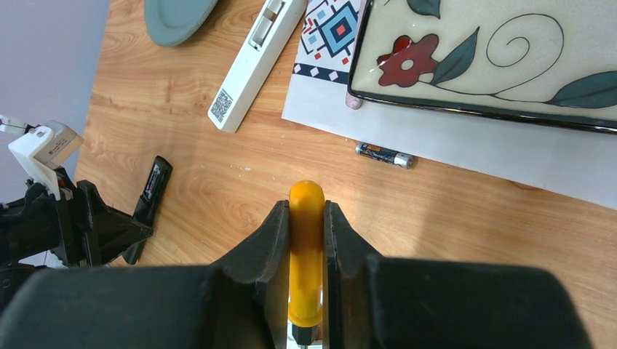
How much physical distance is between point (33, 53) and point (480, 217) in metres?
0.79

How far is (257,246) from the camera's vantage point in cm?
9.0

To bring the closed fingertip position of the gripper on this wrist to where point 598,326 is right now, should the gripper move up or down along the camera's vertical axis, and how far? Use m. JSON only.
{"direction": "down", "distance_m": 0.057}

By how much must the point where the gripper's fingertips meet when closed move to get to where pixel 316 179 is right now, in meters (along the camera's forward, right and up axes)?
(0.114, 0.016, 0.012)

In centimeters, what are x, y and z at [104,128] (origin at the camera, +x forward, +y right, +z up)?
(57.1, -37.1, 8.2)

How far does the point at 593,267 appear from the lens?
0.504 feet

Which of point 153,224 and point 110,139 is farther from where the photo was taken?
point 110,139

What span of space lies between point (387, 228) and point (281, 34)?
0.20m

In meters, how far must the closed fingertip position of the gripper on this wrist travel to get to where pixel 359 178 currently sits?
0.10

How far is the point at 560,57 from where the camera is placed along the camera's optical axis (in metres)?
0.16

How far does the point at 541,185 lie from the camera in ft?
0.55

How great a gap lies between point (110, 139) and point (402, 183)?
535mm

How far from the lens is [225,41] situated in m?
0.37

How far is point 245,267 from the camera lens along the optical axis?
0.243 ft

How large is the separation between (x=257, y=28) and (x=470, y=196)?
9.53 inches

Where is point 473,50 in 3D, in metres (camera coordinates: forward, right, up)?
(0.185, 0.101, 0.073)

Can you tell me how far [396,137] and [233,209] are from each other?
18.5 cm

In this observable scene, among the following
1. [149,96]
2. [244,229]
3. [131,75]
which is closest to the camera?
[244,229]

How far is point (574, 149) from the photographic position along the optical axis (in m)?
0.16

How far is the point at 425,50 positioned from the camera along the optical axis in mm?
203

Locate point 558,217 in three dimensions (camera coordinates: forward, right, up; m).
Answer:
(0.164, 0.134, -0.024)

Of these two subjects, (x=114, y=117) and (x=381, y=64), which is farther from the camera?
(x=114, y=117)

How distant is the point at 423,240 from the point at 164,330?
0.20 metres

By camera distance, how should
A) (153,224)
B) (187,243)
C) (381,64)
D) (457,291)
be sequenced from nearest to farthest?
(457,291) < (381,64) < (187,243) < (153,224)

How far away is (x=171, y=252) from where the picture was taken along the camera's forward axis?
387mm

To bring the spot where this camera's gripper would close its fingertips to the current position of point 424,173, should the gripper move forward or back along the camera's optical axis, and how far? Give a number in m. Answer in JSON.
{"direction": "forward", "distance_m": 0.060}

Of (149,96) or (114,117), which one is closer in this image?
(149,96)
